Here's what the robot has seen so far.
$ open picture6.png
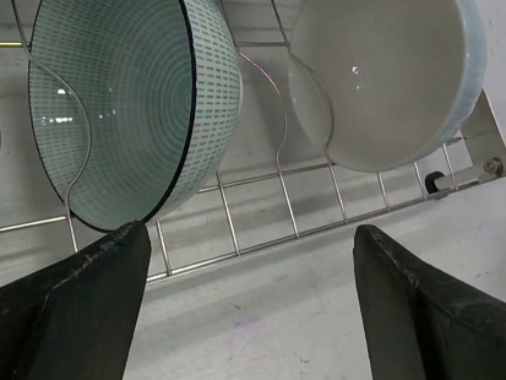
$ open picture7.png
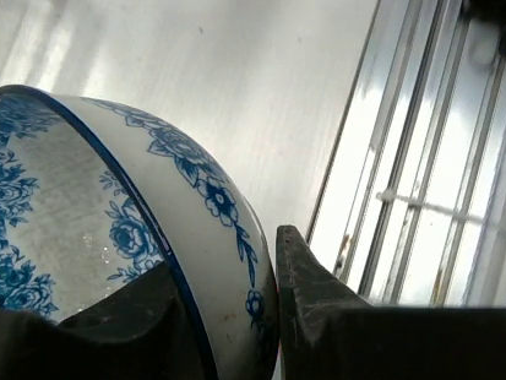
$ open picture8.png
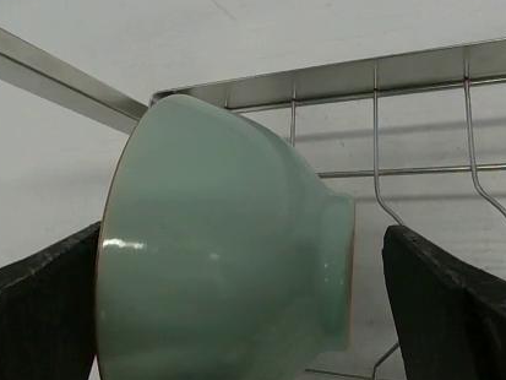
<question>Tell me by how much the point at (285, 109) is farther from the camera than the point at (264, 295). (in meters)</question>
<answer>0.153m.</answer>
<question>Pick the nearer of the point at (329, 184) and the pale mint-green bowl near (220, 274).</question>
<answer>The pale mint-green bowl near (220, 274).</answer>
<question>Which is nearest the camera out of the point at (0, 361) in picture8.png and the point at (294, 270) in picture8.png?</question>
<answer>The point at (0, 361) in picture8.png.</answer>
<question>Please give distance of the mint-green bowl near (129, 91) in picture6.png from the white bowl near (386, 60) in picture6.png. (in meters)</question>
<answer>0.148m.</answer>
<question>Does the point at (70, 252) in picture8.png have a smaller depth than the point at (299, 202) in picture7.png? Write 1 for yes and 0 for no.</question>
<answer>1</answer>
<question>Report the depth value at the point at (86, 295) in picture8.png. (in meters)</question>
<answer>0.127m.</answer>
